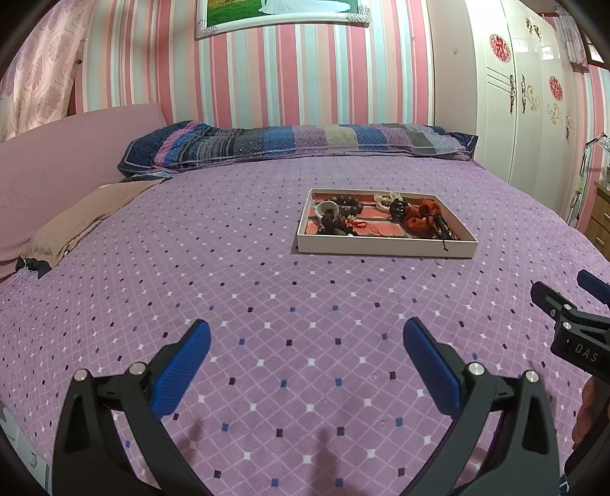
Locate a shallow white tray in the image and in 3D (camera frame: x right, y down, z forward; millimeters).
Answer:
(385, 246), at (132, -6, 371)

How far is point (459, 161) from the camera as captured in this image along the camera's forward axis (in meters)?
1.13

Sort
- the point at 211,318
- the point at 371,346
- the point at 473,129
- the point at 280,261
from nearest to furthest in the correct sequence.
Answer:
the point at 371,346, the point at 211,318, the point at 280,261, the point at 473,129

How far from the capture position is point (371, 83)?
143.4 cm

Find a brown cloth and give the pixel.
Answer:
(80,221)

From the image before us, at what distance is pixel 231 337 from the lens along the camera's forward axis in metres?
0.25

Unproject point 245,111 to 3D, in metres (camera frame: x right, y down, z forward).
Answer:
(-0.469, -1.088, 1.569)

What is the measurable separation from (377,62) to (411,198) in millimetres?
1564

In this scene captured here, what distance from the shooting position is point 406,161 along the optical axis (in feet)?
3.35

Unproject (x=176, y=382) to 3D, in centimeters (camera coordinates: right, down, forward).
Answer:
(-4.9, 5.0, 6.9)

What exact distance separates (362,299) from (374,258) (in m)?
0.10

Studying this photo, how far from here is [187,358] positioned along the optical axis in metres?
0.08

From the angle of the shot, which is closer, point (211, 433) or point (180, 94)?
point (211, 433)

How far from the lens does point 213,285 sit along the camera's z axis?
1.083 feet

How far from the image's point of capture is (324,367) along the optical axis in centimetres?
21.6

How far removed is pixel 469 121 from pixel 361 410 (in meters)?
1.69

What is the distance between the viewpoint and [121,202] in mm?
740

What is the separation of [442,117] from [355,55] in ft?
2.72

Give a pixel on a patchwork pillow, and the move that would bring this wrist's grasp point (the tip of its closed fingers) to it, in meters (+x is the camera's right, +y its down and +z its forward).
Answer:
[297, 143], offset (-0.039, -0.584, 0.991)

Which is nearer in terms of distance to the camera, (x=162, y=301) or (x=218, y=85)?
(x=162, y=301)
